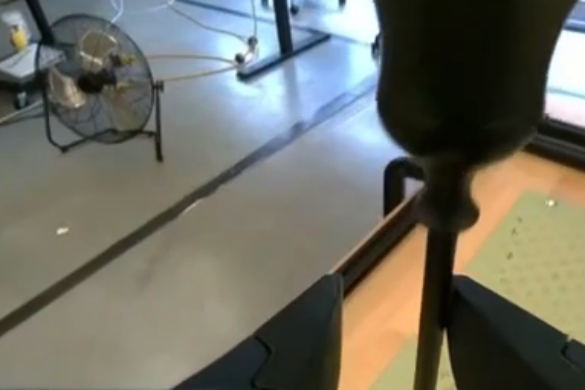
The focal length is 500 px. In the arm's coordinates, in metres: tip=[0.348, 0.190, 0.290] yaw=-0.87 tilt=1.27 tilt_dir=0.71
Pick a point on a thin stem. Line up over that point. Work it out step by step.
Thin stem: at (431, 329)
Where the gripper would land: (392, 295)
Gap right in the picture ≈ 0.008 m
Gap up in the picture ≈ -0.009 m
Picture right, in the arm's axes = (cos(yaw), sin(yaw)) = (cos(-0.87), sin(-0.87)) = (0.645, -0.764)
Picture up, in the arm's axes = (-sin(yaw), cos(yaw)) = (0.764, 0.645)
Move = gap right × picture right + gap up × picture up = 0.008 × (0.645, -0.764) + (-0.009) × (0.764, 0.645) = (-0.002, -0.012) m
New position = tip + move = (0.348, 0.190) + (-0.002, -0.012) = (0.346, 0.178) m
Distance to move = √((-0.002)² + (-0.012)²) = 0.012 m
Lined up already (within 0.02 m)? 0.012 < 0.02, so yes
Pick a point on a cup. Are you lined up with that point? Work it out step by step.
Cup: at (466, 35)
Where the gripper would land: (392, 295)
Gap right in the picture ≈ 0.007 m
Gap up in the picture ≈ -0.010 m (measured parallel to the ground, though from here the point appears above the landing spot)
Picture right, in the arm's axes = (cos(yaw), sin(yaw)) = (cos(-0.87), sin(-0.87)) = (0.645, -0.764)
Picture up, in the arm's axes = (-sin(yaw), cos(yaw)) = (0.764, 0.645)
Move = gap right × picture right + gap up × picture up = 0.007 × (0.645, -0.764) + (-0.010) × (0.764, 0.645) = (-0.003, -0.012) m
New position = tip + move = (0.348, 0.190) + (-0.003, -0.012) = (0.345, 0.178) m
Distance to move = √((-0.003)² + (-0.012)²) = 0.012 m
Lined up (within 0.02 m)? 0.012 < 0.02, so yes
